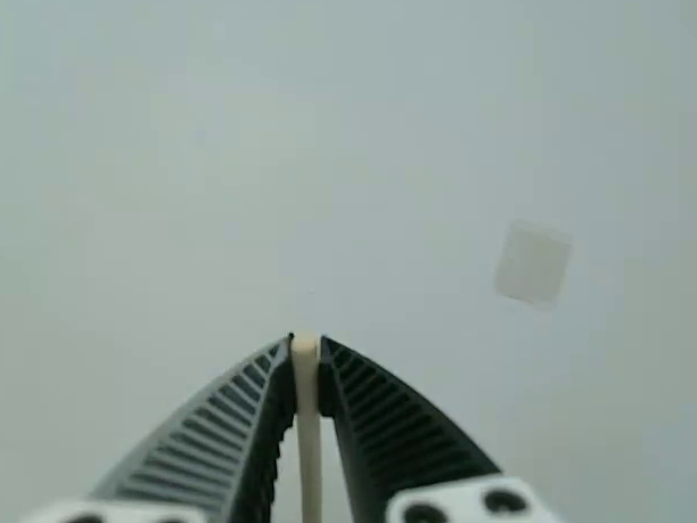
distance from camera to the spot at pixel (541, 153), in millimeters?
Approx. 362mm
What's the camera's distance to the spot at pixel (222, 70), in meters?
Approx. 0.334m
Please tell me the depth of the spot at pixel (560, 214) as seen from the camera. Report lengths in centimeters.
Approx. 36.9cm
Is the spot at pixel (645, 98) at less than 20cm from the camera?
No
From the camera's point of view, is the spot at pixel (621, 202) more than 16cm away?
Yes
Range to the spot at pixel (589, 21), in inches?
Approx. 14.4in
